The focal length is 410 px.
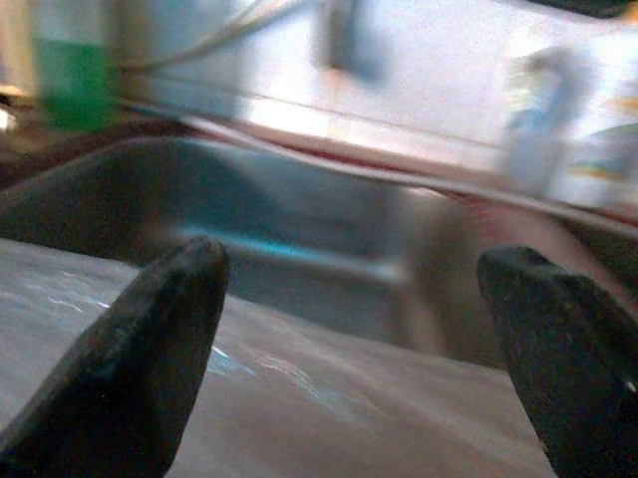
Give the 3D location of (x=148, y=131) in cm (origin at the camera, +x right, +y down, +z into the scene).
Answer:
(-20.1, -12.2, 48.2)

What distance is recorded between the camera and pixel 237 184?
0.517 m

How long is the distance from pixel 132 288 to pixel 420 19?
528mm

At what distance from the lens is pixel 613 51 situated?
435mm

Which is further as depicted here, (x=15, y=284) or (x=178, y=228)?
(x=178, y=228)

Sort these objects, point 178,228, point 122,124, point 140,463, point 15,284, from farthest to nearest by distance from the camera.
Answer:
point 178,228
point 122,124
point 15,284
point 140,463

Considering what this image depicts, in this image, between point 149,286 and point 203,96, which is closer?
point 149,286

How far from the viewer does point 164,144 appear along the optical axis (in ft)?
1.609

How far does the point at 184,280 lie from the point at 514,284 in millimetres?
66

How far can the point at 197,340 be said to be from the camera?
0.079 metres

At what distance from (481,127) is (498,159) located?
9.7cm

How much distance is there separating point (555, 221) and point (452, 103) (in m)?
0.198

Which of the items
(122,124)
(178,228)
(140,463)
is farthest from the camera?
(178,228)

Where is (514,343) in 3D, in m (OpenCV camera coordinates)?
(0.041, 0.023, 0.084)

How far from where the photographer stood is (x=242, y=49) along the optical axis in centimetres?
53.0

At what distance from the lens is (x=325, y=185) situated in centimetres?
50.4

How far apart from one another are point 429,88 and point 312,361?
18.69 inches

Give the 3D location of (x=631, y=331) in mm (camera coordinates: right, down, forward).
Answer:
(49, 15, 63)

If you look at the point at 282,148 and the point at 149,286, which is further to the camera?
the point at 282,148

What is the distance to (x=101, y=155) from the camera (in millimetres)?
414

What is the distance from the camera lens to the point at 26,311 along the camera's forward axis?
15.5 cm

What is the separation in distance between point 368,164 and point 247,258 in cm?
19.7

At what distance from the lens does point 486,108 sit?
53.0 centimetres
